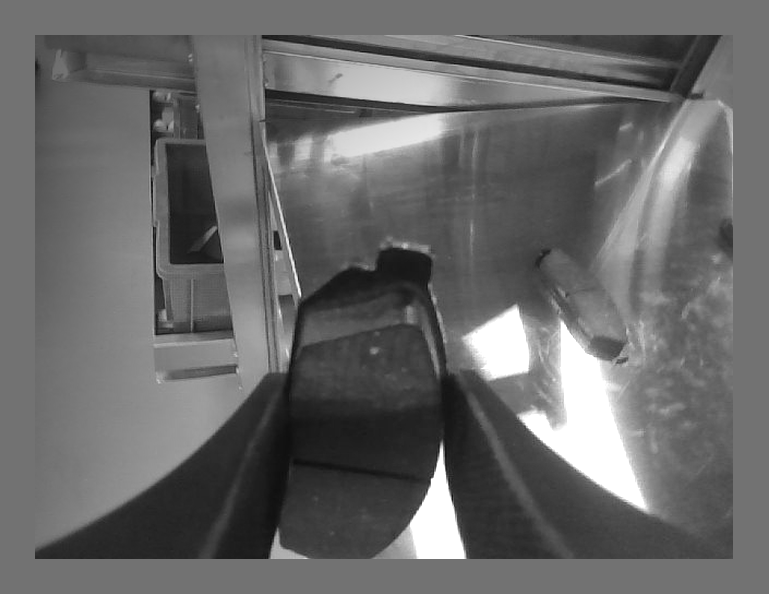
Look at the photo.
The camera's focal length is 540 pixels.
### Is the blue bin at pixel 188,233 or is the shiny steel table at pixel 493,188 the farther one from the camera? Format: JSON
{"value": "blue bin"}

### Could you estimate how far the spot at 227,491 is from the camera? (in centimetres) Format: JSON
{"value_cm": 7.1}

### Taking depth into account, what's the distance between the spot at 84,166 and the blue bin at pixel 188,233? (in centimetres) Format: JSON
{"value_cm": 92.2}

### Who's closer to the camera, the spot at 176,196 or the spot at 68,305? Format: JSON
{"value": "spot at 176,196"}

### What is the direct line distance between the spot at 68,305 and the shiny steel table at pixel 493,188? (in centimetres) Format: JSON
{"value_cm": 120.7}

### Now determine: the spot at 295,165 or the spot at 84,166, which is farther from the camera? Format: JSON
{"value": "spot at 84,166"}

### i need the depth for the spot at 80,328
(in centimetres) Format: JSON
{"value_cm": 130.6}

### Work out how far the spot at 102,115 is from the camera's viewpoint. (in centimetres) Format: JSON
{"value_cm": 197.2}

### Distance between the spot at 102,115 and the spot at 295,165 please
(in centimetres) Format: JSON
{"value_cm": 176.5}

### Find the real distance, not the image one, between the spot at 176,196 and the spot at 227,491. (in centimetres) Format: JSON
{"value_cm": 108.0}

